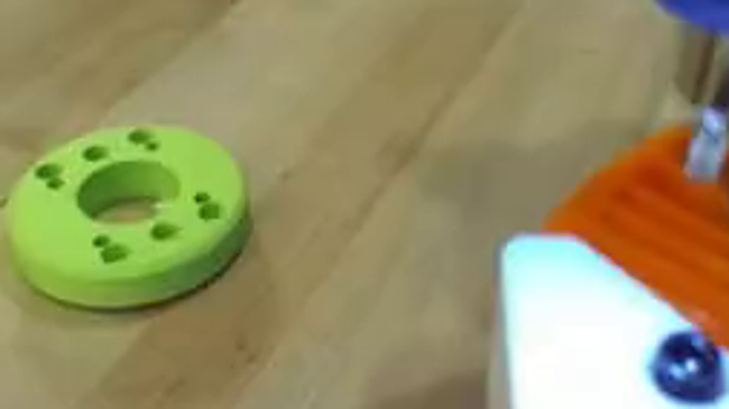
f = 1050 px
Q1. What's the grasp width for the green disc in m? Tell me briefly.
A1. Just about 0.087 metres.

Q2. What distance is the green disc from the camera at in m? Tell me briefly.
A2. Its depth is about 0.418 metres.

